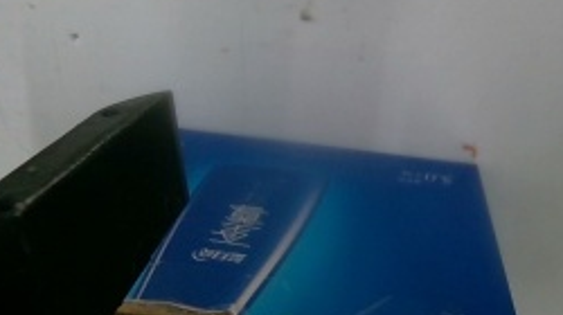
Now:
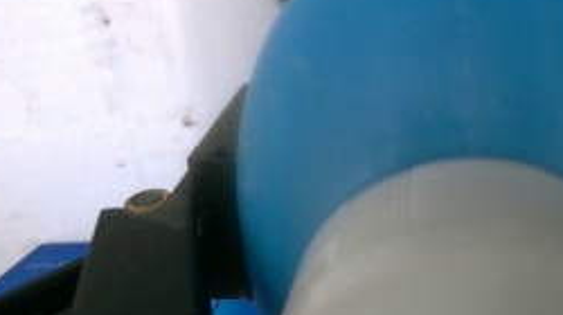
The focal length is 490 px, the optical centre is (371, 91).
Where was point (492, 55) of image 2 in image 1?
out of view
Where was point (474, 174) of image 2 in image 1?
out of view
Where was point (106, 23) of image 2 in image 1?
out of view
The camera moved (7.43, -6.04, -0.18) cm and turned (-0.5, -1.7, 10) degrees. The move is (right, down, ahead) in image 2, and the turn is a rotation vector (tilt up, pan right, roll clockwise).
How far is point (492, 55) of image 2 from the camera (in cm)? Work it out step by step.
Same point in image 1: out of view, so can't triangulate
Depth by eye ≈ 7.9 cm
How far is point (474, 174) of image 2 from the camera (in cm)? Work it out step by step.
Same point in image 1: out of view, so can't triangulate
Depth by eye ≈ 6.7 cm
